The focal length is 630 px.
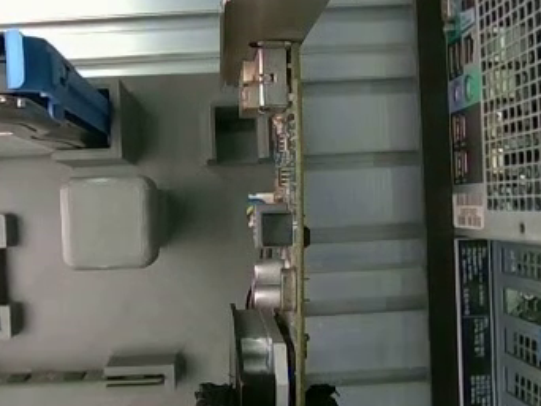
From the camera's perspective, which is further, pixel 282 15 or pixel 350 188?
pixel 350 188

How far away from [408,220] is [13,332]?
0.22 meters

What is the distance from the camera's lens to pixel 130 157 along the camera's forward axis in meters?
0.31

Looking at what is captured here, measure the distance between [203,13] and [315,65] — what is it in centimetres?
6.7

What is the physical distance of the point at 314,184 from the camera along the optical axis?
1.120ft

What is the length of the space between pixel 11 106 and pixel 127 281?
16.0 cm

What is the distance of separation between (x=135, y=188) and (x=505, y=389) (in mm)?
231

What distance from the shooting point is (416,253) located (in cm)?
34.4

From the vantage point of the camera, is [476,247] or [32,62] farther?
[476,247]

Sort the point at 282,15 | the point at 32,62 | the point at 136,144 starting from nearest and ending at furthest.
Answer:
the point at 282,15 → the point at 32,62 → the point at 136,144

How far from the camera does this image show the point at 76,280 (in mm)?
327

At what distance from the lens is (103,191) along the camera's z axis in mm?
189

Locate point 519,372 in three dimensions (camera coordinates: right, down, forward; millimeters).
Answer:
(121, 83, 307)

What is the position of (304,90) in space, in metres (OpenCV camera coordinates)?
(0.018, -0.061, 0.341)

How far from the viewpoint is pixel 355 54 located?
34.2cm

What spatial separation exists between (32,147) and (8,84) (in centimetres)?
11.4

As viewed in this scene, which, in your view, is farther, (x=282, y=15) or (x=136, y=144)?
(x=136, y=144)

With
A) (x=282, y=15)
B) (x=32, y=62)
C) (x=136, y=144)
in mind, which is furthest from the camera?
(x=136, y=144)

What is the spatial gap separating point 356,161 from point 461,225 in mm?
64

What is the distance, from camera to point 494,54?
27.6 cm

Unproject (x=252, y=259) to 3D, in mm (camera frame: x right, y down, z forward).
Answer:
(-10, 31, 334)

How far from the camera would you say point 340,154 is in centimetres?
34.2

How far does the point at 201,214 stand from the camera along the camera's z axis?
0.33 metres
